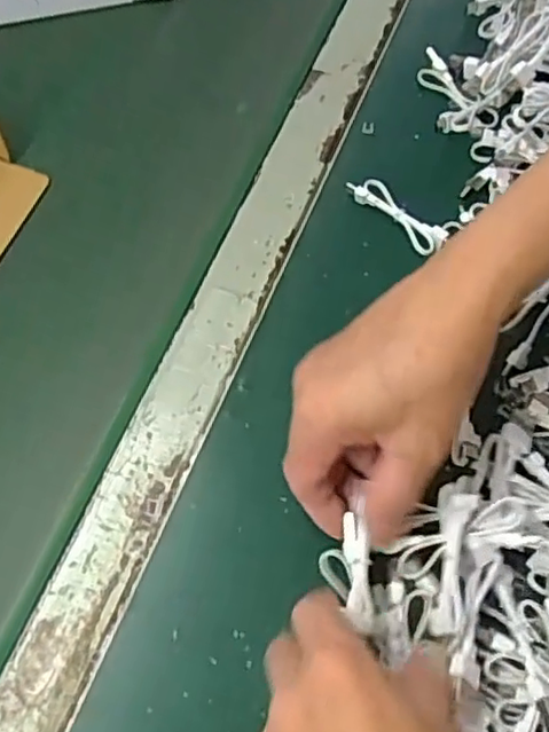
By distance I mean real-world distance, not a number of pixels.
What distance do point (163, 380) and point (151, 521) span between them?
0.079m

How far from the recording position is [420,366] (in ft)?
0.947

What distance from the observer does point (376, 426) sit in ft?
0.979

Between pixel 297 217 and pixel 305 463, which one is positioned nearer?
pixel 305 463

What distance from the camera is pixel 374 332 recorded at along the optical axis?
0.990 feet

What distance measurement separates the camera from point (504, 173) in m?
0.433

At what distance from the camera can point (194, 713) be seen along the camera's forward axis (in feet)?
1.104

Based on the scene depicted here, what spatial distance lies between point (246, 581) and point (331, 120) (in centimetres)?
30.3

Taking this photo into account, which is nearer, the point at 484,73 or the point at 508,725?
the point at 508,725

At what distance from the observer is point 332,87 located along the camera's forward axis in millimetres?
491

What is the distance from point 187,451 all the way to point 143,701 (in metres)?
0.122

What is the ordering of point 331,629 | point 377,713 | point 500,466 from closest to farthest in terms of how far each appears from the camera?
point 377,713 → point 331,629 → point 500,466

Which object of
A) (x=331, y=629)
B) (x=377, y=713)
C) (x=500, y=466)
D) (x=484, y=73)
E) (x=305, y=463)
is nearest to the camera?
(x=377, y=713)

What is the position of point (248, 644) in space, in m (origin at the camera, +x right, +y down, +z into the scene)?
(-0.013, 0.131, 0.348)

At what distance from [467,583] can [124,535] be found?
0.171 meters

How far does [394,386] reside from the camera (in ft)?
0.955

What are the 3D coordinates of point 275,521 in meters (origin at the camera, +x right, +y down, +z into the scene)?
(0.000, 0.078, 0.368)

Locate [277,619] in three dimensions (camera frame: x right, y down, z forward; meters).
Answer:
(0.001, 0.120, 0.351)

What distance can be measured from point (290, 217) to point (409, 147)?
9.3cm

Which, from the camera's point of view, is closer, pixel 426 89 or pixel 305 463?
pixel 305 463

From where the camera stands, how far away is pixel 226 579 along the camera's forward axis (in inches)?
14.20

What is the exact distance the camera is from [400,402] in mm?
293

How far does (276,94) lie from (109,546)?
32.6cm
